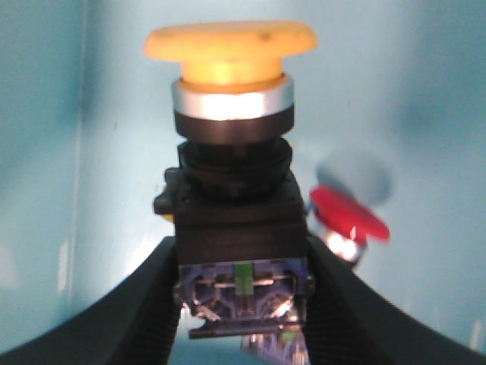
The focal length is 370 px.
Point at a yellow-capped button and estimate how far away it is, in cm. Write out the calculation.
Position in the image: (226, 53)
Edges: (151, 57), (308, 50)
Size in the image = √((308 − 151)² + (57 − 50)²) = 157 px
Real size ≈ 3.5 cm
Distance = focal length × real size ÷ size in the image = 370 × 3.5 ÷ 157 = 8.2 cm
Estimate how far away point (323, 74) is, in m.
0.18
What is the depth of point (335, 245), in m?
0.16
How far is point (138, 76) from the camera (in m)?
0.18
